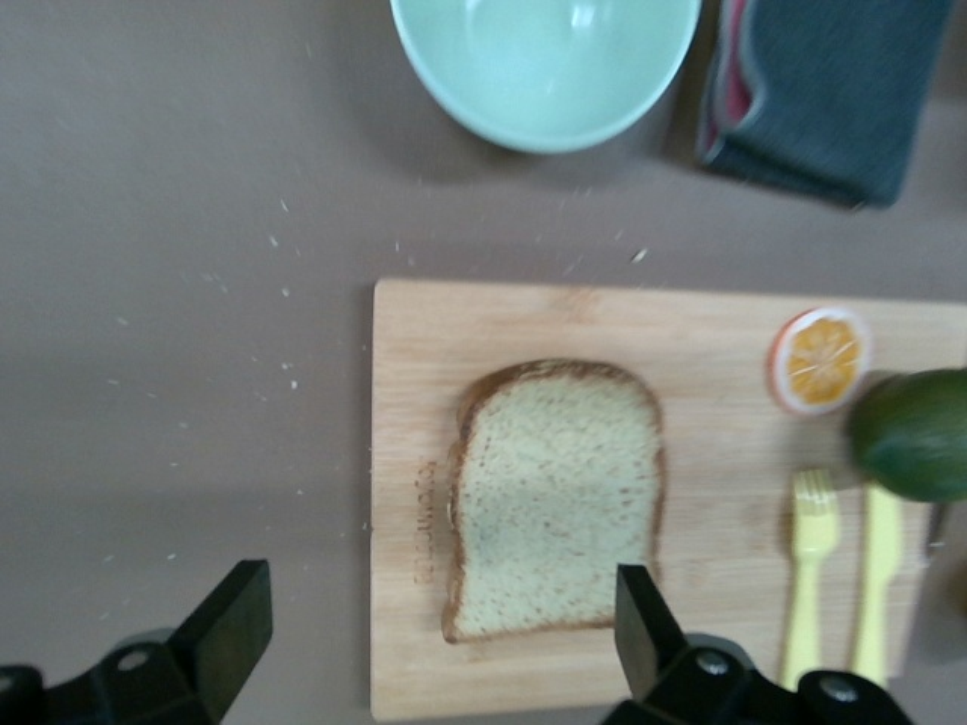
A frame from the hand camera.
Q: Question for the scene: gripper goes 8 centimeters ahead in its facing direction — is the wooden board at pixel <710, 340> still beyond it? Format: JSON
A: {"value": true}
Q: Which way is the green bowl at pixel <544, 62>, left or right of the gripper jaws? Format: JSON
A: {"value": "right"}
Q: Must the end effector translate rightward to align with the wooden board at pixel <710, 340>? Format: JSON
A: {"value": true}
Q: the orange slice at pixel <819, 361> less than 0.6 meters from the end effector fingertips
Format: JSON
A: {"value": true}
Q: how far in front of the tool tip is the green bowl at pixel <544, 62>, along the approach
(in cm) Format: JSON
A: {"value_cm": 11.5}
